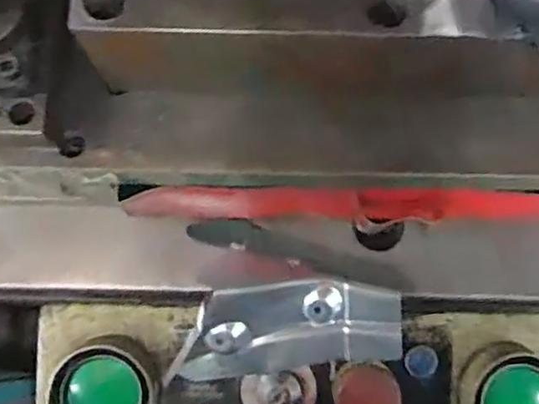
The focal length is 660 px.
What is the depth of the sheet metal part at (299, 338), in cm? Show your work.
Edge pixels: (170, 366), (403, 339)
Real size ≈ 21.0 cm
Size in the image = √((403 − 170)² + (366 − 339)²) = 235 px
Distance from the camera = focal length × real size / size in the image = 660 × 21.0 / 235 = 59.0 cm
